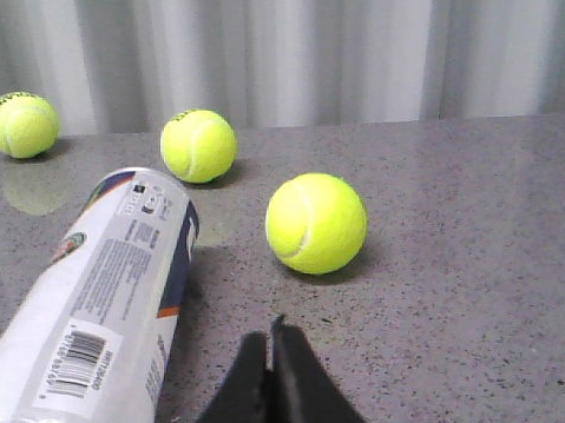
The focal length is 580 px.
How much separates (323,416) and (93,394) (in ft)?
0.522

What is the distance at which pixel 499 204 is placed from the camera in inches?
19.21

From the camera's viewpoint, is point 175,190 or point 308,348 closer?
point 308,348

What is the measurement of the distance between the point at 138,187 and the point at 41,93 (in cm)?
38.0

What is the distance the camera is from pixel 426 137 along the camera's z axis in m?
0.639

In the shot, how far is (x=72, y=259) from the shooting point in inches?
11.06

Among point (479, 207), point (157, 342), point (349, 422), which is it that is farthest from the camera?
point (479, 207)

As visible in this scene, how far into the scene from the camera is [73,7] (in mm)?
603

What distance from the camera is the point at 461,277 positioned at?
0.391 meters

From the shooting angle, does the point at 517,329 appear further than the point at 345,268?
No

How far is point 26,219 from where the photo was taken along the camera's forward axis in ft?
1.560

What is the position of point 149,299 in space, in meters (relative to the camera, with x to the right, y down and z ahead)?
(-0.064, 0.042, 0.276)

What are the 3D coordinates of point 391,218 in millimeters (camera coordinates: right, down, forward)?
(87, 6, 469)

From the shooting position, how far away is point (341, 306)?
1.189 feet

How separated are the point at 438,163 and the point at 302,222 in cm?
25.4

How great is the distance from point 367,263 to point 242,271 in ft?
0.288

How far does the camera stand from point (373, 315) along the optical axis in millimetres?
355

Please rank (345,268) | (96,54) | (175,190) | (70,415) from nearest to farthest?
(70,415)
(175,190)
(345,268)
(96,54)

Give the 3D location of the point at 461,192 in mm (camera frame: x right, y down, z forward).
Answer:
(155, -16, 510)

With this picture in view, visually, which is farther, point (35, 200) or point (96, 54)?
point (96, 54)

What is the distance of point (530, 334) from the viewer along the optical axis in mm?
340

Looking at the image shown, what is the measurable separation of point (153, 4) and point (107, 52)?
0.249 ft

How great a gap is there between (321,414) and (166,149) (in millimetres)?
453
